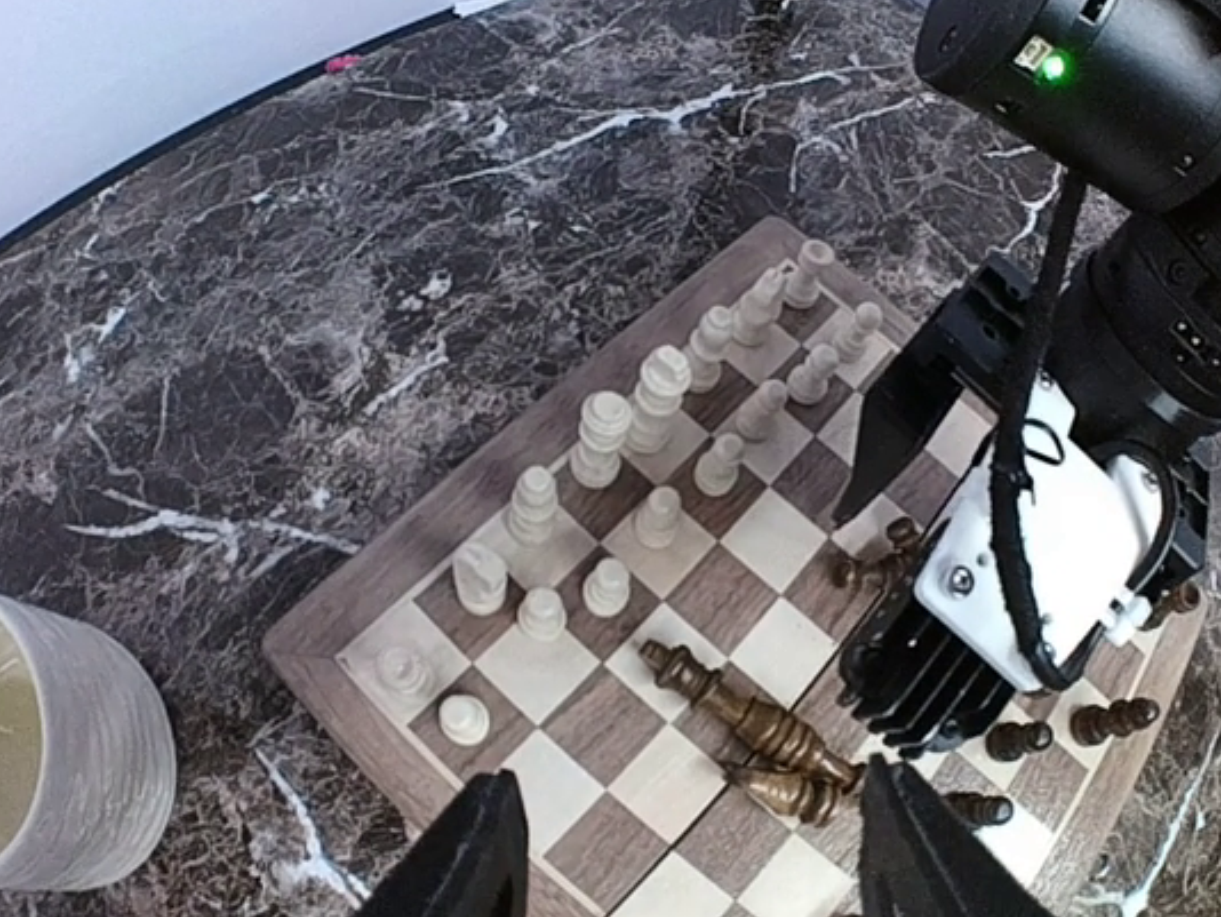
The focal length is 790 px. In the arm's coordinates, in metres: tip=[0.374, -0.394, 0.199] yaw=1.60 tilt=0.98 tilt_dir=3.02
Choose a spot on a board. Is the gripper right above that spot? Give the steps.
Board: pixel (645, 849)
Where the gripper would land: (584, 813)
Gap right in the image ~ 0.020 m
Gap up in the image ~ -0.012 m
Image right, in the arm's axes = (cos(yaw), sin(yaw)) = (cos(1.60), sin(1.60)) = (-0.029, 1.000)
Image up, in the arm's axes = (-sin(yaw), cos(yaw)) = (-1.000, -0.029)
Move = gap right * image right + gap up * image up = 0.020 * (-0.029, 1.000) + (-0.012) * (-1.000, -0.029) = (0.011, 0.020) m
Target = tip + move = (0.374, -0.394) + (0.011, 0.020) = (0.385, -0.374) m
Length of the move = sqrt(0.011**2 + 0.020**2) = 0.023 m
Lined up (within 0.02 m)? 0.023 >= 0.02, so no
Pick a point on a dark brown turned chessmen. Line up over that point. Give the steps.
Dark brown turned chessmen: pixel (1094, 723)
Where the gripper would land: (584, 813)
Gap right in the image ~ 0.192 m
Gap up in the image ~ 0.019 m
Image right, in the arm's axes = (cos(yaw), sin(yaw)) = (cos(1.60), sin(1.60)) = (-0.029, 1.000)
Image up, in the arm's axes = (-sin(yaw), cos(yaw)) = (-1.000, -0.029)
Move = gap right * image right + gap up * image up = 0.192 * (-0.029, 1.000) + 0.019 * (-1.000, -0.029) = (-0.025, 0.191) m
Target = tip + move = (0.374, -0.394) + (-0.025, 0.191) = (0.349, -0.203) m
Length of the move = sqrt((-0.025)**2 + 0.191**2) = 0.193 m
Lined up before the move (within 0.02 m)? 0.193 >= 0.02, so no
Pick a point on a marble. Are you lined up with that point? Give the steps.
Marble: pixel (250, 351)
Where the gripper would land: (584, 813)
Gap right in the image ~ -0.152 m
Gap up in the image ~ 0.173 m
Image right, in the arm's axes = (cos(yaw), sin(yaw)) = (cos(1.60), sin(1.60)) = (-0.029, 1.000)
Image up, in the arm's axes = (-sin(yaw), cos(yaw)) = (-1.000, -0.029)
Move = gap right * image right + gap up * image up = -0.152 * (-0.029, 1.000) + 0.173 * (-1.000, -0.029) = (-0.169, -0.157) m
Target = tip + move = (0.374, -0.394) + (-0.169, -0.157) = (0.205, -0.551) m
Length of the move = sqrt((-0.169)**2 + (-0.157)**2) = 0.231 m
Lined up (within 0.02 m)? 0.231 >= 0.02, so no
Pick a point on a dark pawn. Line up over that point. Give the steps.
Dark pawn: pixel (998, 810)
Where the gripper would land: (584, 813)
Gap right in the image ~ 0.134 m
Gap up in the image ~ -0.008 m
Image right, in the arm's axes = (cos(yaw), sin(yaw)) = (cos(1.60), sin(1.60)) = (-0.029, 1.000)
Image up, in the arm's axes = (-sin(yaw), cos(yaw)) = (-1.000, -0.029)
Move = gap right * image right + gap up * image up = 0.134 * (-0.029, 1.000) + (-0.008) * (-1.000, -0.029) = (0.004, 0.134) m
Target = tip + move = (0.374, -0.394) + (0.004, 0.134) = (0.378, -0.260) m
Length of the move = sqrt(0.004**2 + 0.134**2) = 0.134 m
Lined up before the move (within 0.02 m)? 0.134 >= 0.02, so no
